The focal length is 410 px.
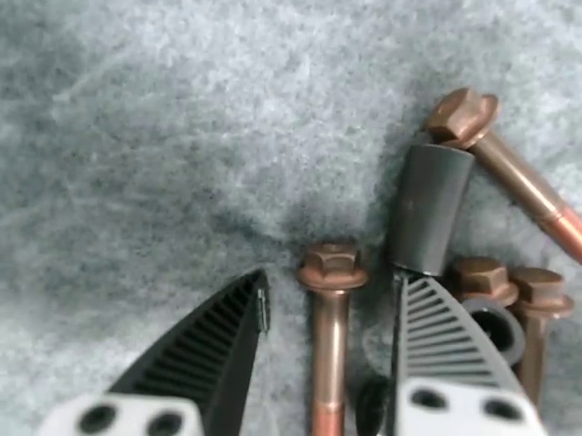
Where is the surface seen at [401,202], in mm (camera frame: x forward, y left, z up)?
(108, -29, 4)

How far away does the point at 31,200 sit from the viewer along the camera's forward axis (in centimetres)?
9.9

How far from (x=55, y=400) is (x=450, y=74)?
134mm

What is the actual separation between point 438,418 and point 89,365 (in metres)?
0.084

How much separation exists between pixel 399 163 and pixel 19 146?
9.5 centimetres

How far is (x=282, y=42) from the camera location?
10.3 centimetres

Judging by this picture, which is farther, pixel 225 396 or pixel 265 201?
pixel 265 201

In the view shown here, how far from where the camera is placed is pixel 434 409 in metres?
0.070

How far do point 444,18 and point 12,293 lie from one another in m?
0.130

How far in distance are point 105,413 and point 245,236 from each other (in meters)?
0.050

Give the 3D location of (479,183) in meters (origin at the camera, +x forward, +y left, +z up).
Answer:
(0.116, -0.053, 0.009)

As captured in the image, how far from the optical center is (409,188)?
0.106 meters

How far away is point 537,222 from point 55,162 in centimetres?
12.9

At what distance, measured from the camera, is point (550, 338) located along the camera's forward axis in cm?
12.4

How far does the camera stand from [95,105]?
99mm

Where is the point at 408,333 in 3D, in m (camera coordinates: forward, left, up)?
(0.090, -0.026, -0.025)

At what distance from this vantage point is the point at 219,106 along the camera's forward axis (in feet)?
0.337

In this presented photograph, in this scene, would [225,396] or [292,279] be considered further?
[292,279]

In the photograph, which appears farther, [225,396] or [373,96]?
[373,96]

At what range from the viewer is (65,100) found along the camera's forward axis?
98 mm

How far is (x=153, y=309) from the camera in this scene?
0.346 ft
